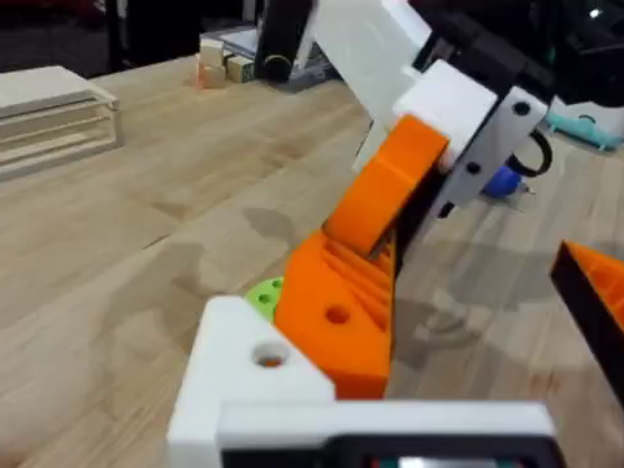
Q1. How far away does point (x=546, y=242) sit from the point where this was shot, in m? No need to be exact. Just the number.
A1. 0.52

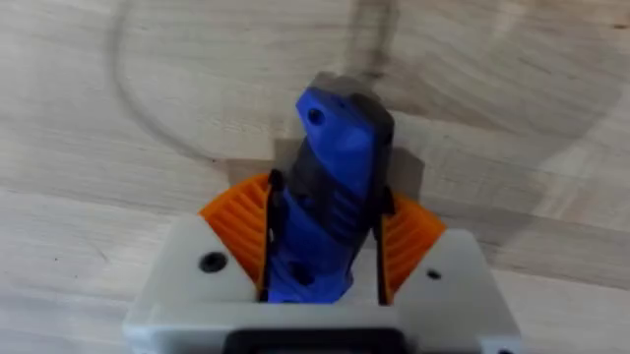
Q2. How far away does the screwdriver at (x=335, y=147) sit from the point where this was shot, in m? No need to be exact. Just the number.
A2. 0.16

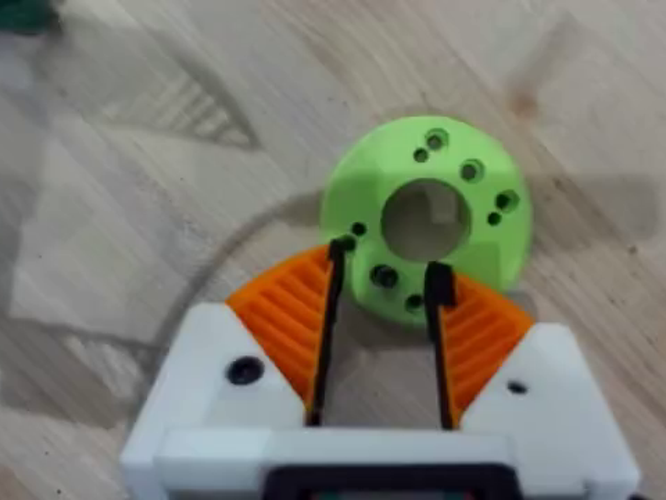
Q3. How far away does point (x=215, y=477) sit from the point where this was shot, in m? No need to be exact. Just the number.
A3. 0.11

